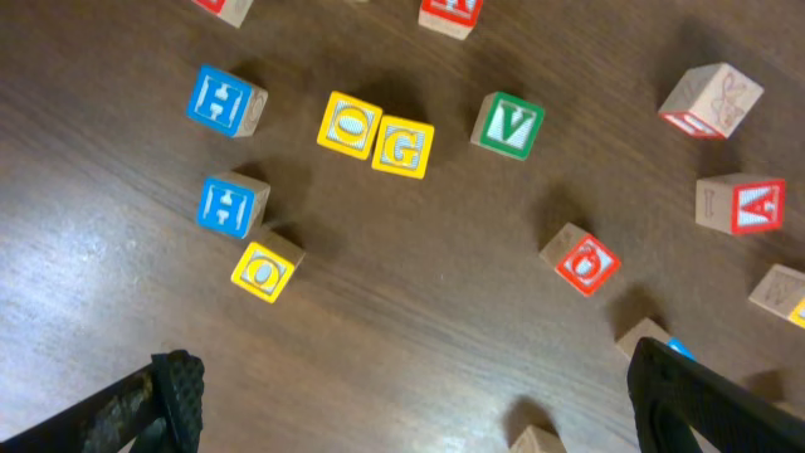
> Does the green-faced cube seen at x=510, y=117 stretch wider than 0.01 metres?
yes
> Does the yellow cube seen at x=350, y=121 stretch wider than 0.041 metres?
no
> How far does the camera sit from the green-faced cube seen at x=510, y=117? Round it.
0.23 metres
